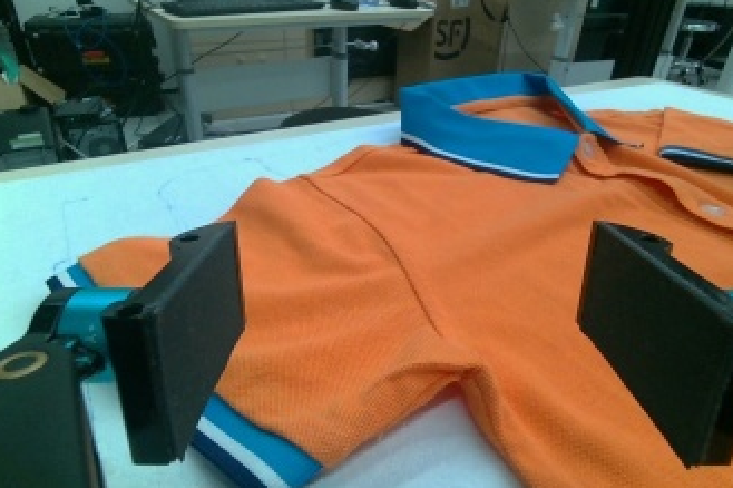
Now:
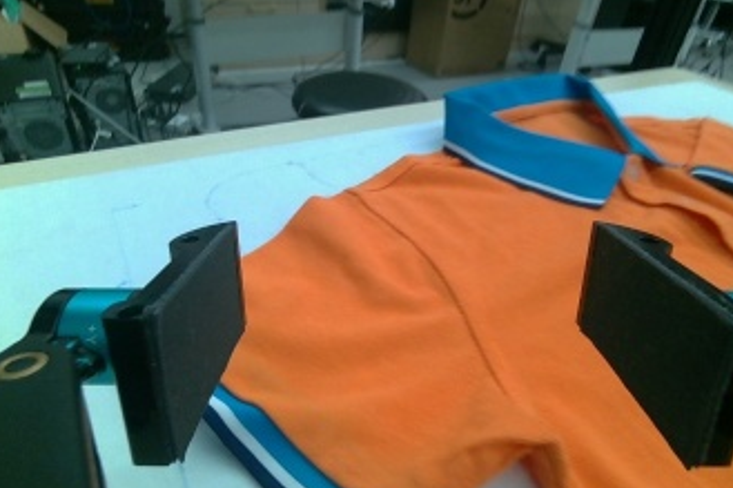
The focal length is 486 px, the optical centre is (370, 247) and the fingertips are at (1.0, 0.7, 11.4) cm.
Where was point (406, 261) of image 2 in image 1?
[352, 232]
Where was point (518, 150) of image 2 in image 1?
[473, 136]
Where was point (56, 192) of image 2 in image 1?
[8, 192]
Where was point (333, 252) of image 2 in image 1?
[277, 226]
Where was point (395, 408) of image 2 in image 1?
[324, 354]
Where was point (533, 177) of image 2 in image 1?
[489, 159]
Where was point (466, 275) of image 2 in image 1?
[413, 241]
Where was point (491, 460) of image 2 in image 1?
[413, 386]
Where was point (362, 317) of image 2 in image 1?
[301, 280]
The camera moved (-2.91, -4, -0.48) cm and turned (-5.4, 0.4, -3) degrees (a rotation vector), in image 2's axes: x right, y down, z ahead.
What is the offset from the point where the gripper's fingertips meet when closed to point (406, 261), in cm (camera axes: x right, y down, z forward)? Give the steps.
Match in image 1: (352, 232)
Lens distortion: small
Without the rotation = (352, 232) rotated by (5.4, -0.4, 3) degrees = (350, 185)
Disparity in y = 185 - 261 = -76 px
Pixels from centre = 185 - 247 = -62 px
Depth = (focal length * move down - pixels from centre * move ahead) / disparity = (486 * (-4) - (-62) * (-0.48)) / (-76) = (-1944 - 29.76) / (-76) = -1973.76 / (-76) = 26.0 cm
Right of the camera = (x - centre x) * depth / focal length = (406 - 370) * 26.0 / 486 = 1.9 cm
Down from the camera = (y - centre y) * depth / focal length = (261 - 247) * 26.0 / 486 = 0.7 cm
Offset = (right, down, depth) - fingertips = (1.9, 0.7, 26.0) - (1.0, 0.7, 11.4) = (0.9, 0.0, 14.6) cm
Would the fingertips close on that exact spot? no
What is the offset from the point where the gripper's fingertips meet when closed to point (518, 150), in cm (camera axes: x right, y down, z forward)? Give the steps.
Match in image 1: (473, 136)
Lens distortion: small
Without the rotation = (473, 136) rotated by (5.4, -0.4, 3) degrees = (479, 92)
Disparity in y = 92 - 150 = -58 px
Pixels from centre = 92 - 247 = -155 px
Depth = (focal length * move down - pixels from centre * move ahead) / disparity = (486 * (-4) - (-155) * (-0.48)) / (-58) = (-1944 - 74.4) / (-58) = -2018.4 / (-58) = 34.8 cm
Right of the camera = (x - centre x) * depth / focal length = (518 - 370) * 34.8 / 486 = 10.6 cm
Down from the camera = (y - centre y) * depth / focal length = (150 - 247) * 34.8 / 486 = -6.9 cm
Offset = (right, down, depth) - fingertips = (10.6, -6.9, 34.8) - (1.0, 0.7, 11.4) = (9.6, -7.6, 23.4) cm
Would the fingertips close on that exact spot? no
